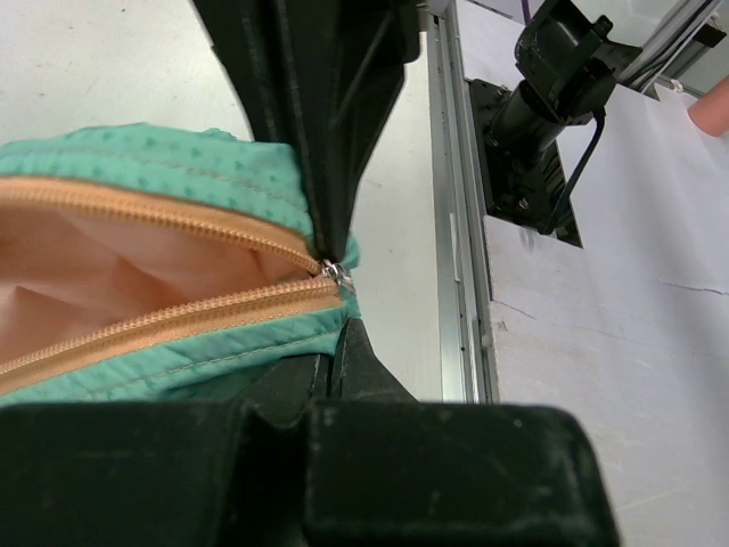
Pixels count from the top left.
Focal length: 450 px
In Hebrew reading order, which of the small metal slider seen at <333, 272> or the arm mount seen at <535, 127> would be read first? The arm mount.
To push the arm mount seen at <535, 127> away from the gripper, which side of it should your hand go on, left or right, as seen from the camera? Left.
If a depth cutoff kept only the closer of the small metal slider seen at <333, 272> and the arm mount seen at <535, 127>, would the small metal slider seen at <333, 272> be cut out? No.
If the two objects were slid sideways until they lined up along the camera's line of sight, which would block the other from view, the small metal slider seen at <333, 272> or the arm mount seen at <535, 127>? The small metal slider.
